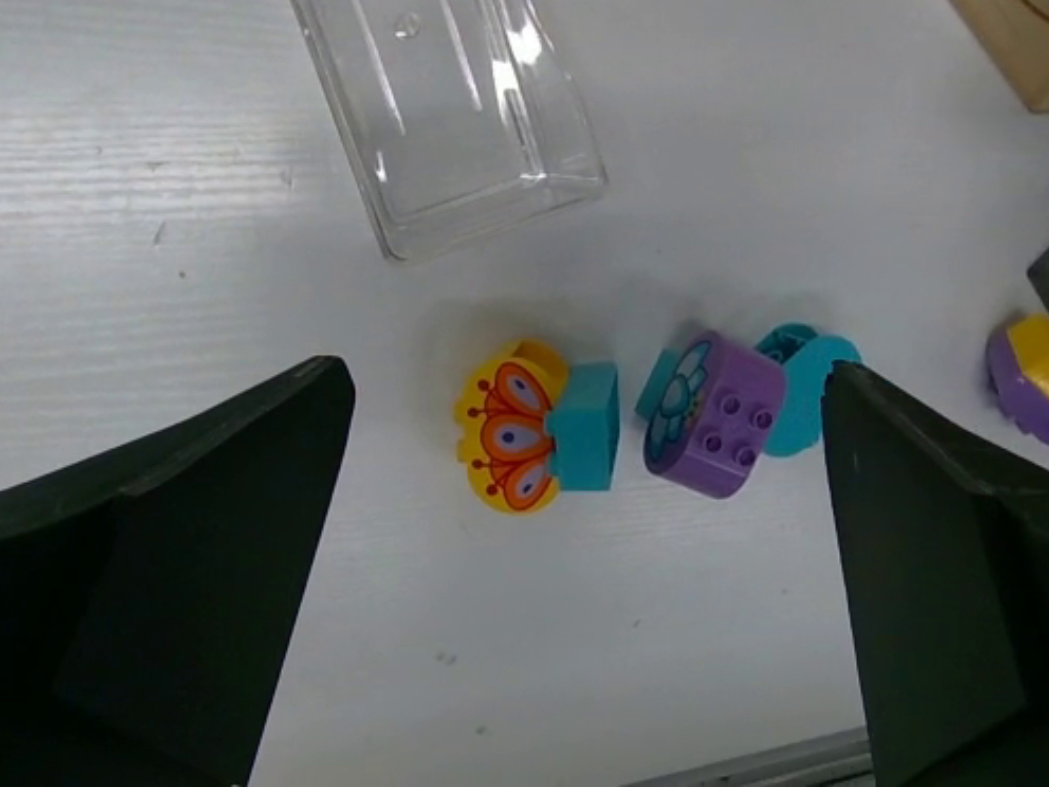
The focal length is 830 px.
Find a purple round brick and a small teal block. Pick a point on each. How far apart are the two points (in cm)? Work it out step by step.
Purple round brick: at (722, 400), depth ≈ 32.0 cm
Small teal block: at (586, 417), depth ≈ 30.0 cm
Difference in the image plane ≈ 5.2 cm
Depth difference = 32.0 - 30.0 = 2.0 cm
Total distance = sqrt(difference in the image plane^2 + depth difference^2) = sqrt(5.2^2 + 2.0^2) = 5.6 cm
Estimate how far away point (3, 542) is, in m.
0.07
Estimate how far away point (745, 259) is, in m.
0.38
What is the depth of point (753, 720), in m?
0.42
